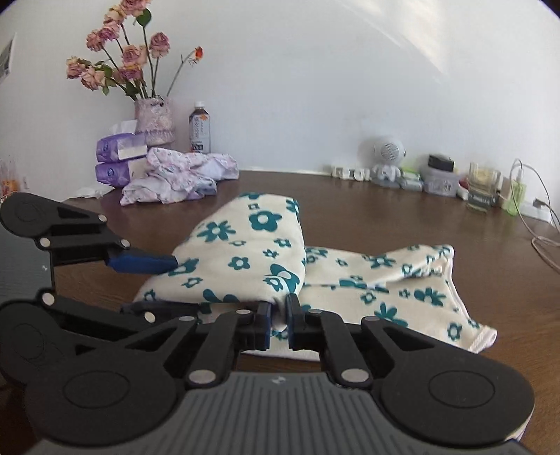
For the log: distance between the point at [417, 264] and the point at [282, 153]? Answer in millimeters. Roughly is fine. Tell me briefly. My estimate is 577 mm.
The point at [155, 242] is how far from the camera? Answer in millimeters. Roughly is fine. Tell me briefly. Looks like 332 mm.
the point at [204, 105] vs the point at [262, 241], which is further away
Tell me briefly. The point at [204, 105] is the more distant one.
